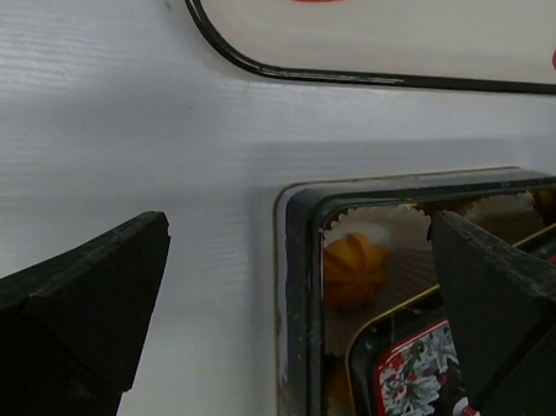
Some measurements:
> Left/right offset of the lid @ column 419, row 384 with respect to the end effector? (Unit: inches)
1.8 inches right.
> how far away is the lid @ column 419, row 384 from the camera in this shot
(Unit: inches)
7.6 inches.
